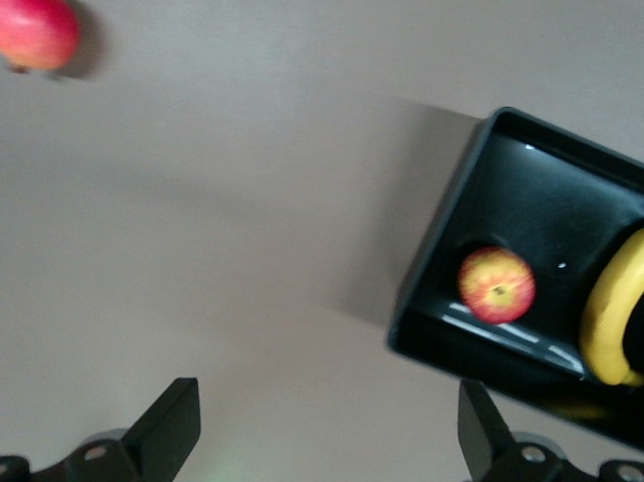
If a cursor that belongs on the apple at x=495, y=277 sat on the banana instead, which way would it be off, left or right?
Right
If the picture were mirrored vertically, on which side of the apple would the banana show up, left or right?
Right
